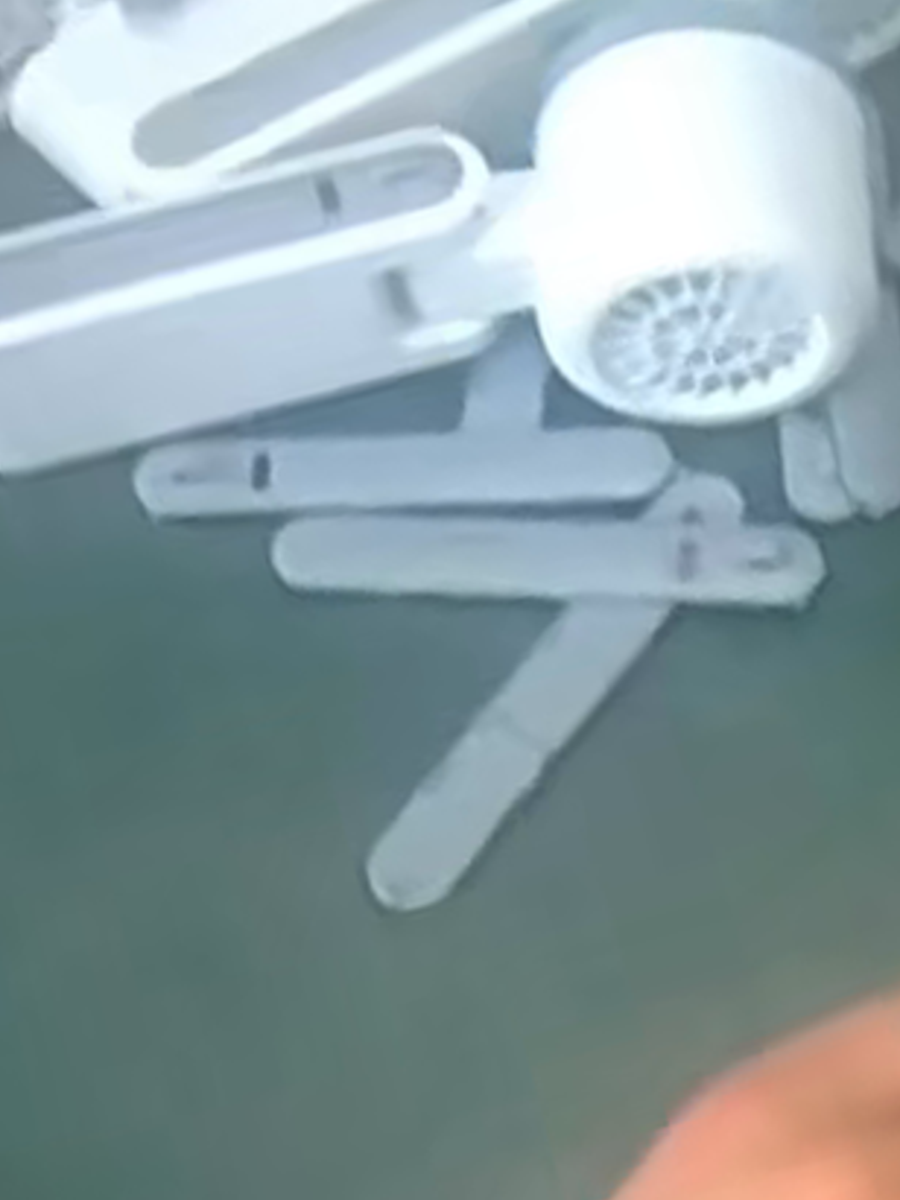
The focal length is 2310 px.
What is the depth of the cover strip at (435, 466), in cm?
41.6
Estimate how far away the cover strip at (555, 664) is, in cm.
39.4
